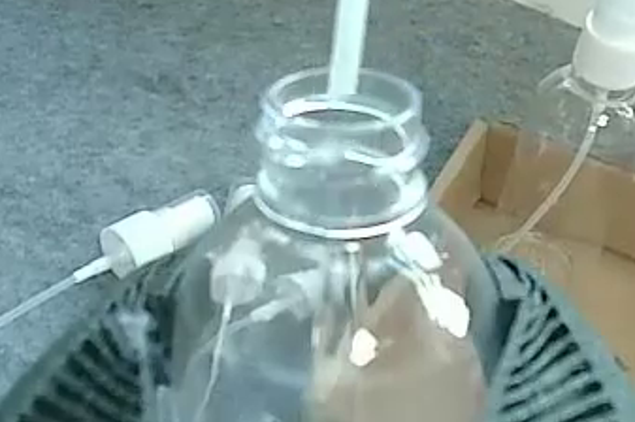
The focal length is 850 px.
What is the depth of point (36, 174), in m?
0.348
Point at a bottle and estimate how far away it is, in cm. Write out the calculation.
Location: (338, 343)
Endpoints: (176, 316), (494, 316)
Size in pixels = 494 − 176 = 318 px
True size ≈ 3.9 cm
Depth = focal length × true size ÷ size in pixels = 850 × 3.9 ÷ 318 = 10.4 cm
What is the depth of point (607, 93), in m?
0.269
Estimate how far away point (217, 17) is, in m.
0.457
